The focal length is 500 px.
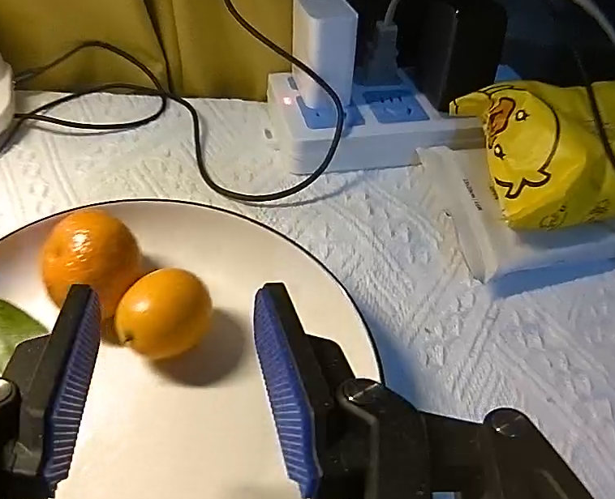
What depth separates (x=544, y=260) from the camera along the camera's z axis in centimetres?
23.0

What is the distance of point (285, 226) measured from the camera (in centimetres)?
24.9

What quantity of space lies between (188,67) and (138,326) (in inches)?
8.14

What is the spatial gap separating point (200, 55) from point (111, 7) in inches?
2.63

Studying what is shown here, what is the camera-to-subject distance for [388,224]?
0.846 feet

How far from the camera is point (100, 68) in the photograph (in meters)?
0.32

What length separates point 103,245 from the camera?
0.575 feet

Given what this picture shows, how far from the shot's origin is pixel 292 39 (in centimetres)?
28.2

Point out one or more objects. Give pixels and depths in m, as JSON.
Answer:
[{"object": "green leaf", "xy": [3, 326], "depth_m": 0.180}, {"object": "yellow duck bag", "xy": [557, 147], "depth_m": 0.215}, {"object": "smaller orange", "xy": [164, 311], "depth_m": 0.170}]

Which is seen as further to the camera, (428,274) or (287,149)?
(287,149)

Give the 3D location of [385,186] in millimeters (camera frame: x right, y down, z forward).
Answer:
(44, -34, 276)

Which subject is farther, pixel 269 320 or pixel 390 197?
pixel 390 197

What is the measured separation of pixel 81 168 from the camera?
26.3 centimetres

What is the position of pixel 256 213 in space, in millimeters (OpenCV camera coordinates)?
(-26, -18, 254)

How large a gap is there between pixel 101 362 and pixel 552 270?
0.22 meters

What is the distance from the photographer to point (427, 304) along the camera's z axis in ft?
0.75

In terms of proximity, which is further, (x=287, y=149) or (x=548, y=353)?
(x=287, y=149)

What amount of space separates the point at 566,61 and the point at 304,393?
13.17 inches
